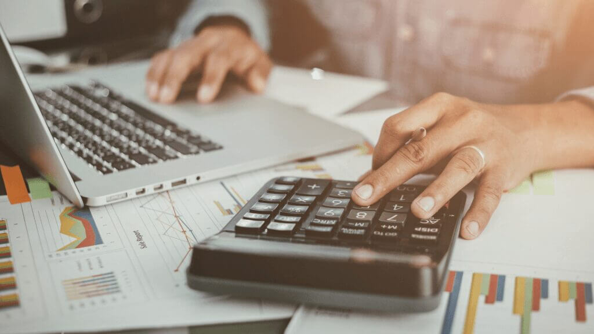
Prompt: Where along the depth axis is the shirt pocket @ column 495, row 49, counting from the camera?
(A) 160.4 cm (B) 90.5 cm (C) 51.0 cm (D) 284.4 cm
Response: B

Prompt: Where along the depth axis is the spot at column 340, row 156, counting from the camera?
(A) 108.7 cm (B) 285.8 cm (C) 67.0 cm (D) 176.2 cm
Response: C

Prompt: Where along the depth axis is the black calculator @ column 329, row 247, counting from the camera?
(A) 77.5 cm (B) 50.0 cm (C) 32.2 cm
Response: B

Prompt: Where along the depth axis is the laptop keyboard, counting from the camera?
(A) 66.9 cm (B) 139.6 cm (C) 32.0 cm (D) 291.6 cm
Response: A

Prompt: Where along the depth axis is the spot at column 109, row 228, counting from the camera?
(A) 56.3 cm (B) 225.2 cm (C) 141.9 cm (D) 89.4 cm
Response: A

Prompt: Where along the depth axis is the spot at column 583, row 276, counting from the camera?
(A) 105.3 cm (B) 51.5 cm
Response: B

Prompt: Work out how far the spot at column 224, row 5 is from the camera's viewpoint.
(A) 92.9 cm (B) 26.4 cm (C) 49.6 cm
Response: A

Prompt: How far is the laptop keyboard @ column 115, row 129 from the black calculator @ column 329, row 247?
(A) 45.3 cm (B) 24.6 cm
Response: B

